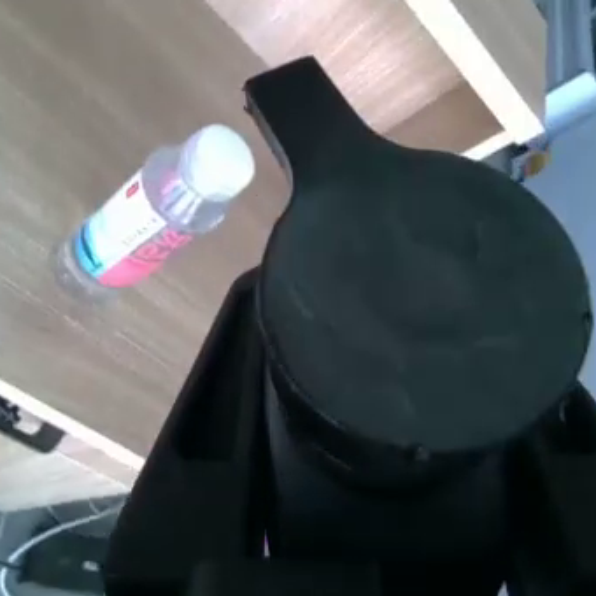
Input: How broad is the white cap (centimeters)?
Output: My estimate is 3.9 centimetres.
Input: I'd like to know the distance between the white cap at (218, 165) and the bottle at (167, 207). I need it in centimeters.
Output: I'd say 4.1 centimetres.
